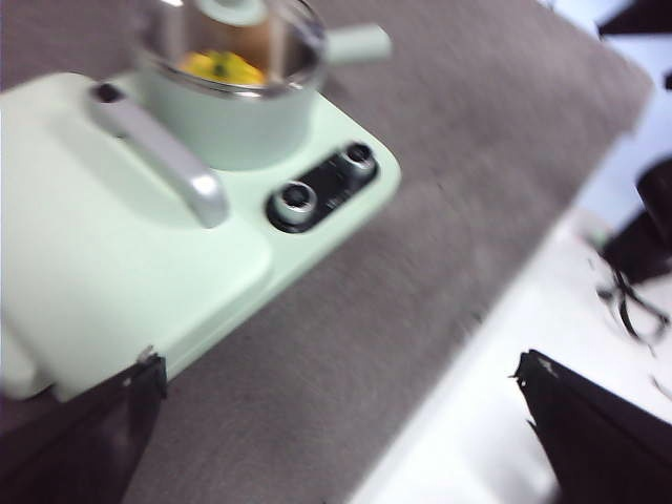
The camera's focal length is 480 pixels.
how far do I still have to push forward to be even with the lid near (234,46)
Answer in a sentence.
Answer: In the gripper's forward direction, the gap from the tips to the lid near (234,46) measures 32.1 cm.
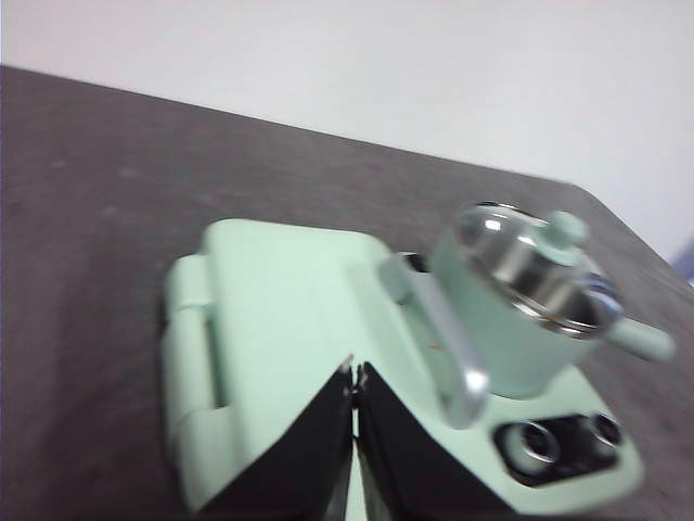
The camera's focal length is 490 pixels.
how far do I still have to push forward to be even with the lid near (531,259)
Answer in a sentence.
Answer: In the gripper's forward direction, the gap from the tips to the lid near (531,259) measures 27.3 cm.
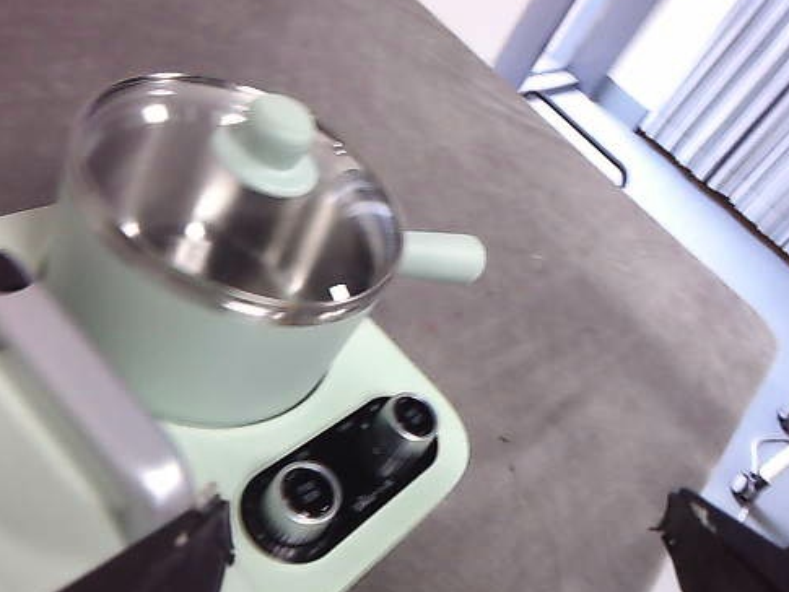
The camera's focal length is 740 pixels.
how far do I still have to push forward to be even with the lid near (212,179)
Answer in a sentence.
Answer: In the gripper's forward direction, the gap from the tips to the lid near (212,179) measures 23.9 cm.
